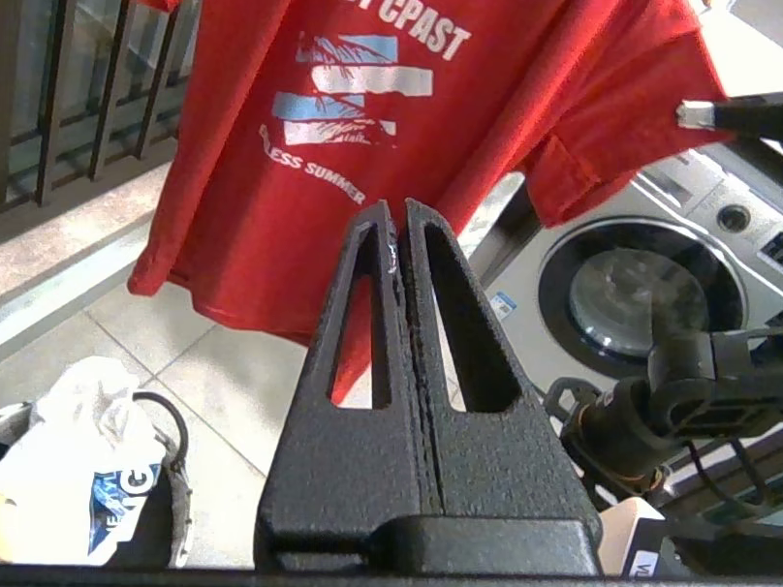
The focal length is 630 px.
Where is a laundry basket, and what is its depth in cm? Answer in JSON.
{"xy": [159, 546], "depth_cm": 93.1}
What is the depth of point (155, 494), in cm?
95.2
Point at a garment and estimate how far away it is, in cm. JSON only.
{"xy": [469, 69], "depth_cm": 51.3}
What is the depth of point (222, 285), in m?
0.677
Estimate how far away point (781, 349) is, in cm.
50.8
